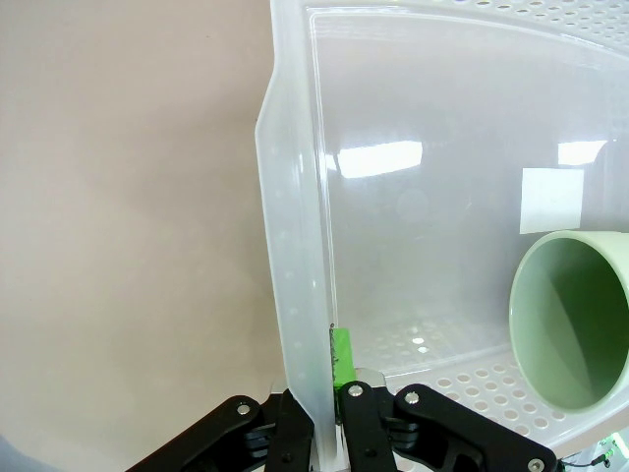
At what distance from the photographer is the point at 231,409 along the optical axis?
92 mm

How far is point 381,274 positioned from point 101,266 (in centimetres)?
16.7

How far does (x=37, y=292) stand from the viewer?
0.661 feet

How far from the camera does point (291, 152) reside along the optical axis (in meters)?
0.08

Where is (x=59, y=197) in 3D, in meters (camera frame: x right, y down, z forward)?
(-0.159, -0.027, 0.181)

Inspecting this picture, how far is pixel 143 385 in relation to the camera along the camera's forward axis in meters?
0.22

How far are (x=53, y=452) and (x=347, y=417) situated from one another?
0.39 metres

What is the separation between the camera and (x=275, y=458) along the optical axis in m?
0.08

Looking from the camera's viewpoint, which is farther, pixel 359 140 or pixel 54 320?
pixel 54 320

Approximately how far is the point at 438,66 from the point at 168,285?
0.19m

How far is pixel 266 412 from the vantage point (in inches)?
3.70

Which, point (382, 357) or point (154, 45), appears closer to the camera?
point (154, 45)

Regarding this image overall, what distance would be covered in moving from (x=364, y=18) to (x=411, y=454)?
0.18 m

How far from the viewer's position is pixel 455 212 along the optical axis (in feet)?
0.55

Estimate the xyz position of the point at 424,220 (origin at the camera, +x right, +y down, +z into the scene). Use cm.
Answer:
(5.4, -1.0, 16.8)

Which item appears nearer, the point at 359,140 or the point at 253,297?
the point at 359,140

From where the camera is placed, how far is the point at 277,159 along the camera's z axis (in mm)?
79
